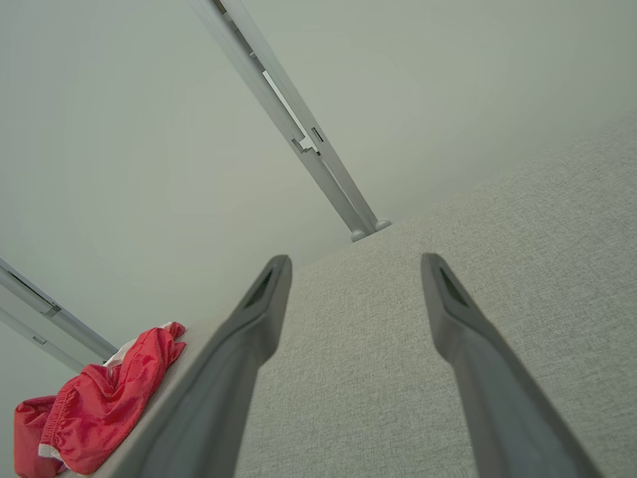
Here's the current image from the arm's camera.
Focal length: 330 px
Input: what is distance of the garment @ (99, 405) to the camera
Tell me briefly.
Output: Roughly 43.7 cm from the viewpoint.
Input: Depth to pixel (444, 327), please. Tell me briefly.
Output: Approximately 8.3 cm.
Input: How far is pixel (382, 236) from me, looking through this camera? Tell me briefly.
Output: Roughly 45.5 cm.
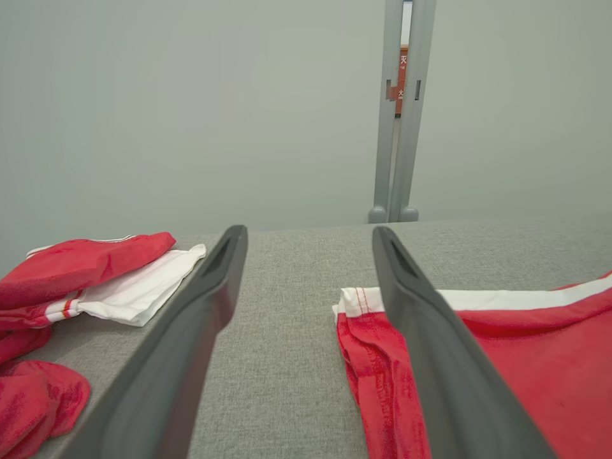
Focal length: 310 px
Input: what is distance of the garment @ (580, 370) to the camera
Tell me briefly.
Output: Roughly 17.5 cm from the viewpoint.
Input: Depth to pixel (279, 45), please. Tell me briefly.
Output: Approximately 52.8 cm.
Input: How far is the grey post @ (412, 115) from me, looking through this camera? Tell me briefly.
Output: Roughly 59.0 cm.
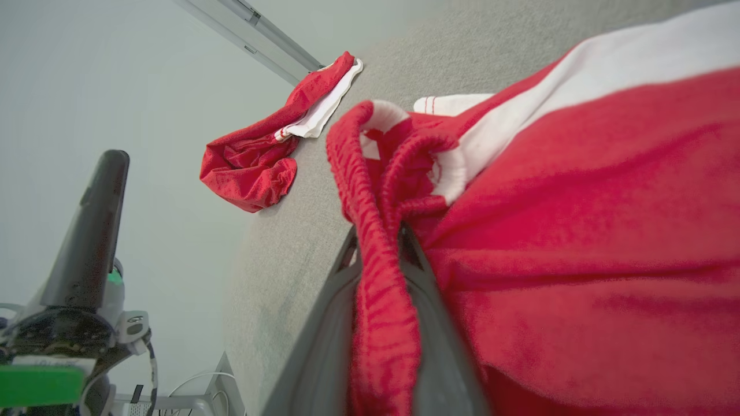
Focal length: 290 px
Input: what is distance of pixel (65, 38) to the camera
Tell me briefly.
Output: Roughly 65.9 cm from the viewpoint.
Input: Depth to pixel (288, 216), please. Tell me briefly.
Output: Approximately 34.2 cm.
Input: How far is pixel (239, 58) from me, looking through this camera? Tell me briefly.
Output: Roughly 91.8 cm.
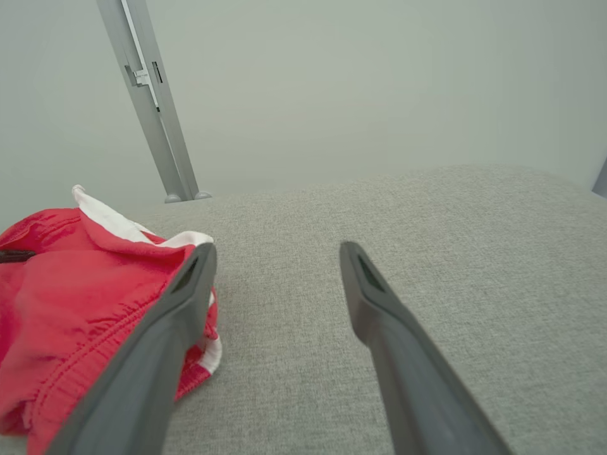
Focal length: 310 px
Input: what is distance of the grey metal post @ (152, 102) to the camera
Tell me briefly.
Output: Roughly 56.3 cm from the viewpoint.
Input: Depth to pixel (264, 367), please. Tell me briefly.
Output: Approximately 17.2 cm.
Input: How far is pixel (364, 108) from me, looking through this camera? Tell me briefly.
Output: Roughly 60.7 cm.
